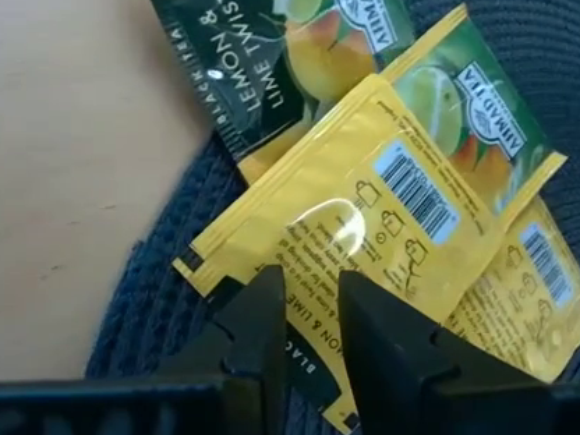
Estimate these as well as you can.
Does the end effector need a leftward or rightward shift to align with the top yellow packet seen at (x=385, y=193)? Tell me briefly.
Right, that's it.
